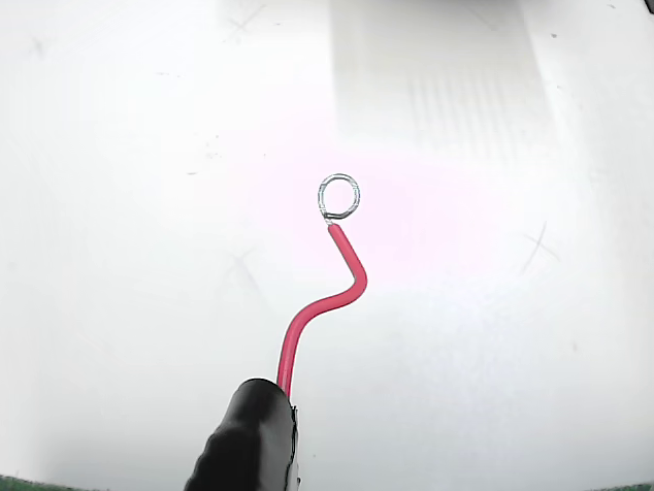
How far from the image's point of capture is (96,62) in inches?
12.20

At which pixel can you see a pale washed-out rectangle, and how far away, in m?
[440,80], 0.293 m

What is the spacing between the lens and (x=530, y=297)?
0.25 m

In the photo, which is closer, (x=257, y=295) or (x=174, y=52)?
(x=257, y=295)

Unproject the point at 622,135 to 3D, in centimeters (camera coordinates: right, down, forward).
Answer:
(12.6, -4.7, 27.7)

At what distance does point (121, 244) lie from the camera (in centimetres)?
26.6

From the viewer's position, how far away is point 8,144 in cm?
29.2

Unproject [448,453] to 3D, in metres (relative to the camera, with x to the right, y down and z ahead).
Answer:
(0.040, 0.069, 0.226)

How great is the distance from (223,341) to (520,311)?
106 millimetres

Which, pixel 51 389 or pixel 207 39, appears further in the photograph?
pixel 207 39

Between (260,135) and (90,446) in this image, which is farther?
(260,135)

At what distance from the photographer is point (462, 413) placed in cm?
23.2

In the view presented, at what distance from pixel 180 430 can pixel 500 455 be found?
0.11m

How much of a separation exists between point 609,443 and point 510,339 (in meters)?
0.05

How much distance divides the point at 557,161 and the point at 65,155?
20.7cm

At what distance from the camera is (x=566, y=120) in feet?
0.92

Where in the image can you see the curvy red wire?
(327,306)

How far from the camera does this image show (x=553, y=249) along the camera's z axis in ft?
0.84

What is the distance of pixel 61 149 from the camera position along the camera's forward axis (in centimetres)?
28.9

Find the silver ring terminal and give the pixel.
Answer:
(339, 197)
